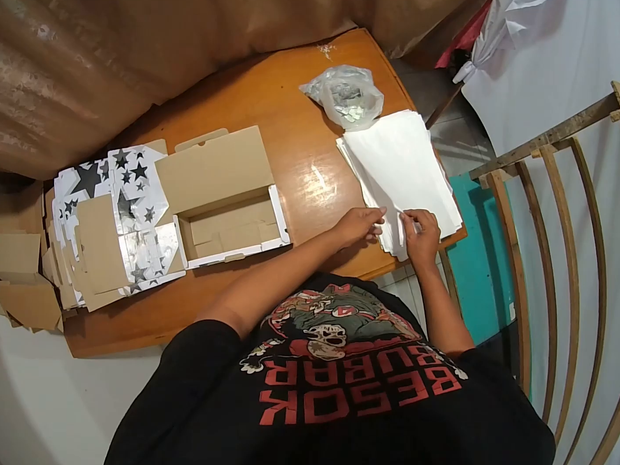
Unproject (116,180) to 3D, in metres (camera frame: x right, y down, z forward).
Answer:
(-0.577, -0.153, 0.649)

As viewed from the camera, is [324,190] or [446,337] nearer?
[446,337]

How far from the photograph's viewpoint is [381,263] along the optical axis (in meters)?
0.719

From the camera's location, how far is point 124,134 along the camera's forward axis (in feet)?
2.429

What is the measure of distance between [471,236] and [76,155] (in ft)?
4.457

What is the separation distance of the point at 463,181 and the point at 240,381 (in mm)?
944

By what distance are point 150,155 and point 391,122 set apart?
2.385ft

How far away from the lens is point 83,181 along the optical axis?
0.593 meters

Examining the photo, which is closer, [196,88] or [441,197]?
[441,197]

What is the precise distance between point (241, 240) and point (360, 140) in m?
0.417

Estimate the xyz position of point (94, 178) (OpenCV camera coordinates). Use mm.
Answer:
(-644, -156, 610)

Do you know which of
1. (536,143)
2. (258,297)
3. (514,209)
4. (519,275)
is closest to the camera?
(258,297)

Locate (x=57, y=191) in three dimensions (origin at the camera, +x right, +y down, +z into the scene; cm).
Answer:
(-78.5, -12.0, 56.1)

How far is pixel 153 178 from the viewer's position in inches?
27.80

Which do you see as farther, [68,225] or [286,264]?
[68,225]

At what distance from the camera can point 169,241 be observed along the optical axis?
0.706 m

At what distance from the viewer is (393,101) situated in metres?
0.727

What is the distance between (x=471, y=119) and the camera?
4.795 ft

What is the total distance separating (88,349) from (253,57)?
1.259 metres

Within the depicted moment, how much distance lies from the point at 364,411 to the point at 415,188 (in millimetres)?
603

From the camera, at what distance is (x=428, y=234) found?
21.36 inches

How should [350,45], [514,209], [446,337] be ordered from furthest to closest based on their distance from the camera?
[514,209] > [350,45] > [446,337]

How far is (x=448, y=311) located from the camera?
46.7 cm
